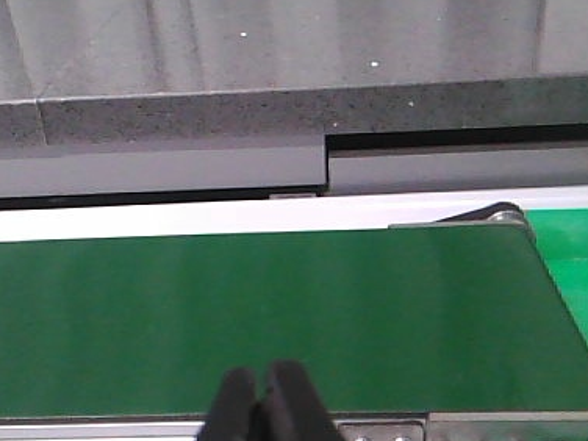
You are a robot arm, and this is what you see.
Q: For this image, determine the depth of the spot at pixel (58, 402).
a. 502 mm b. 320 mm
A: b
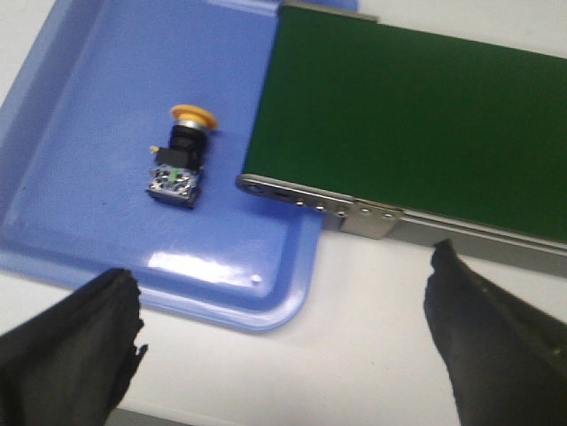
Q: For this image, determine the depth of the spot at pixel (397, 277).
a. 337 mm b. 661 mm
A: a
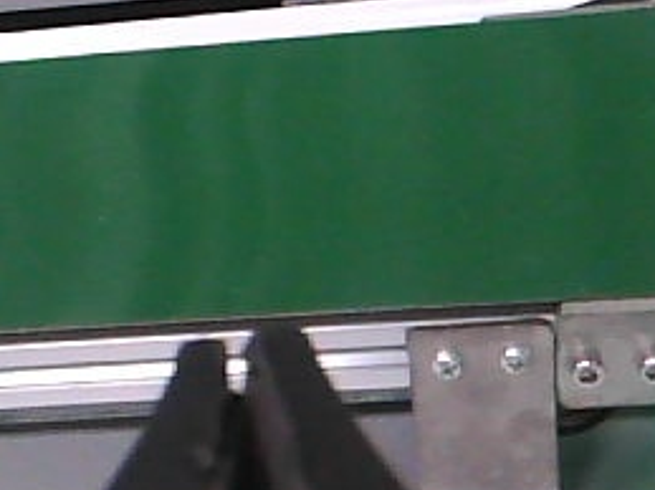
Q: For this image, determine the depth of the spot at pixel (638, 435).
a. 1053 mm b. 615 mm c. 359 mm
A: c
